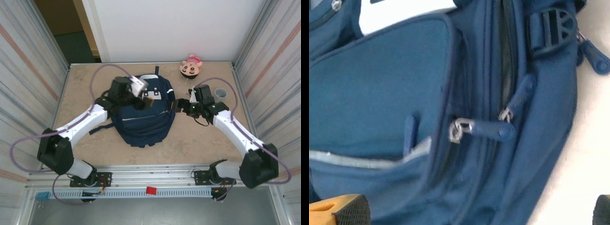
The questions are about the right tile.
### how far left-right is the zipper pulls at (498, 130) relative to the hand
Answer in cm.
right by 1.1 cm

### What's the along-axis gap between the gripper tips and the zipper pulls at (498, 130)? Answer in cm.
about 8.5 cm

